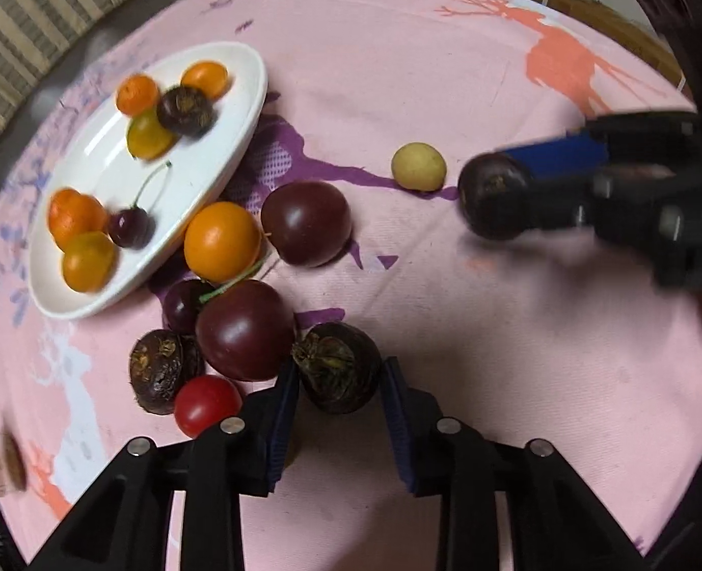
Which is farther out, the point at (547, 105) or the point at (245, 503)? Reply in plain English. Between the point at (547, 105) and the point at (245, 503), the object deeper in the scene is the point at (547, 105).
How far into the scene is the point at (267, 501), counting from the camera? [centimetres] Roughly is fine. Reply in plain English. Seen from the camera, the point at (267, 501) lies at a depth of 11 cm.
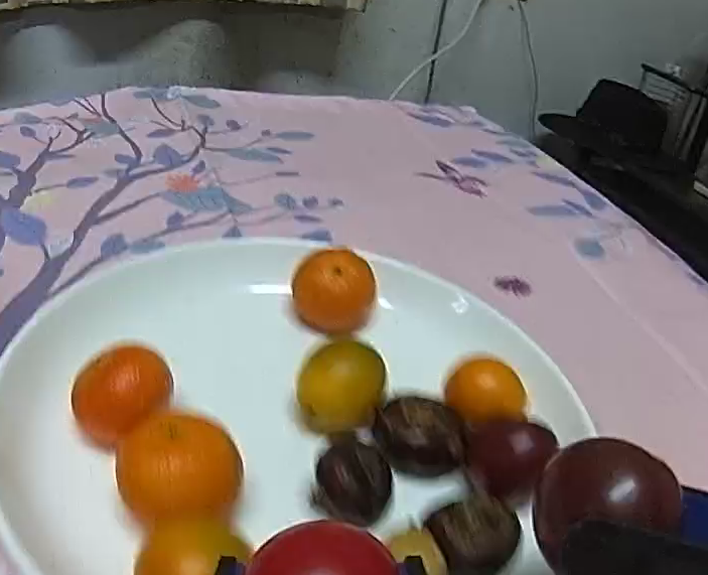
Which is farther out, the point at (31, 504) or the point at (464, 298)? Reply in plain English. Between the point at (31, 504) and the point at (464, 298), the object deeper in the scene is the point at (464, 298).
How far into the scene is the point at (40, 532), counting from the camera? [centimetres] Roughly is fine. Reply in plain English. Seen from the camera, the point at (40, 532) lies at a depth of 18 cm.
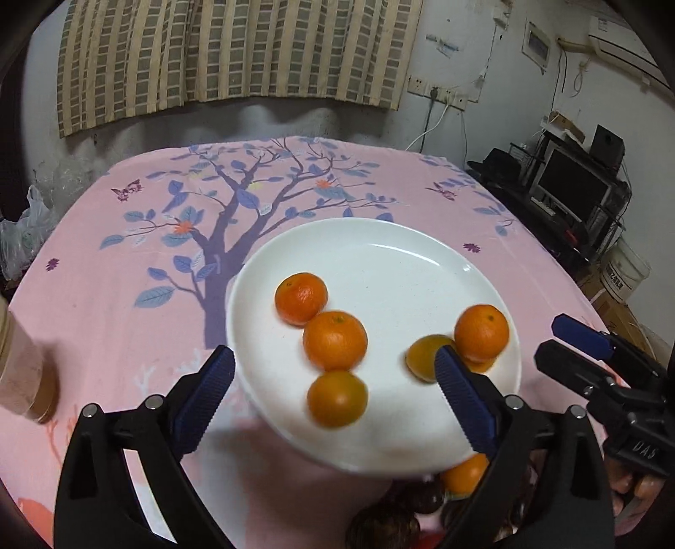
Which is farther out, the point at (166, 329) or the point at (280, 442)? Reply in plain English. Between the point at (166, 329) and the point at (280, 442), the object deeper in the scene is the point at (166, 329).
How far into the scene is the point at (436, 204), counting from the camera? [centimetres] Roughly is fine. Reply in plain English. Seen from the camera, the point at (436, 204) lies at a depth of 44 cm.
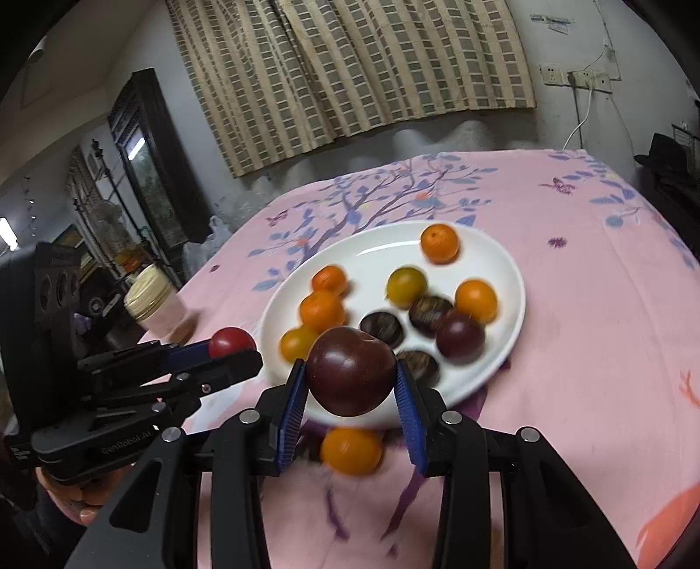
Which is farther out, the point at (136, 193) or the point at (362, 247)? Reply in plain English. Between the point at (136, 193) and the point at (362, 247), the object deeper in the scene is the point at (136, 193).
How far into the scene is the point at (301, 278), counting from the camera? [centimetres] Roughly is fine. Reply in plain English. Seen from the camera, the point at (301, 278) lies at a depth of 33 cm.
